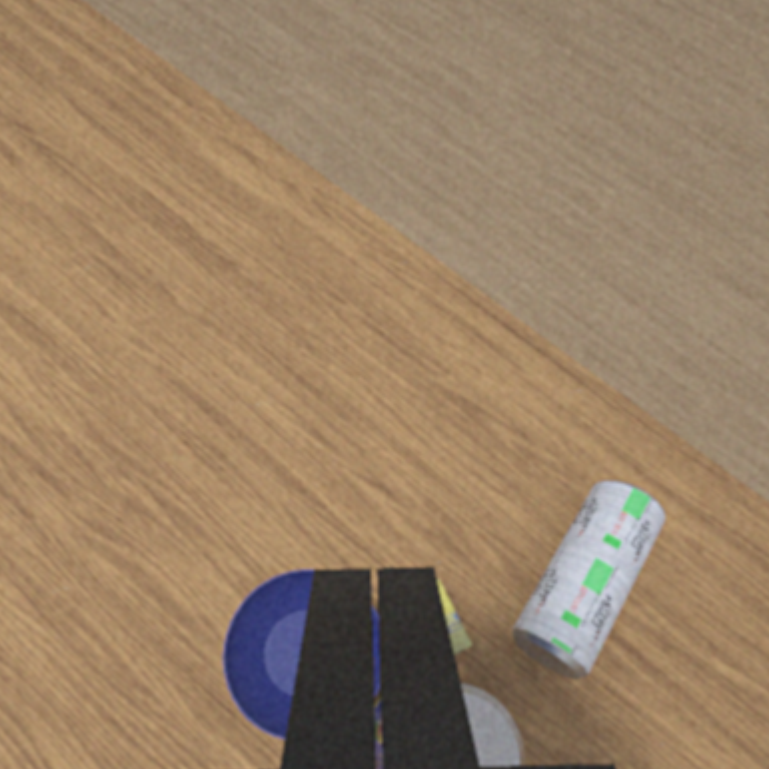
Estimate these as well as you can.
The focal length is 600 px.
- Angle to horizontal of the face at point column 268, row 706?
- 47 deg.
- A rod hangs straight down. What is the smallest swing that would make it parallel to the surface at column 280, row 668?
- 90 deg.
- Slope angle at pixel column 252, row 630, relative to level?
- 46 deg.
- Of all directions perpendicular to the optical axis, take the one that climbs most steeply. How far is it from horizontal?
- 27 deg.
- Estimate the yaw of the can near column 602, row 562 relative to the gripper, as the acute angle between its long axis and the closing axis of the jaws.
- 54 deg.
